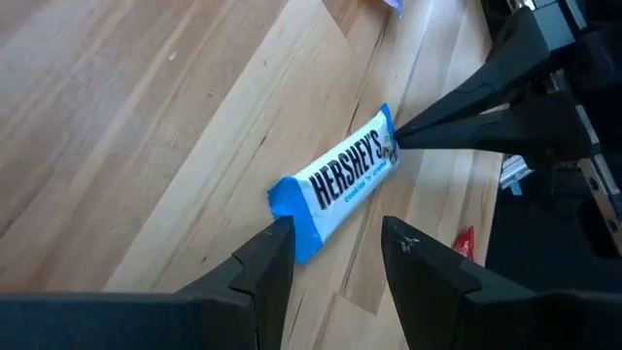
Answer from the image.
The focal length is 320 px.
Give the straight-line distance between the red packet at x=463, y=238 and the tool tip. Answer in centimetres. Format: JSON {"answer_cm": 19.1}
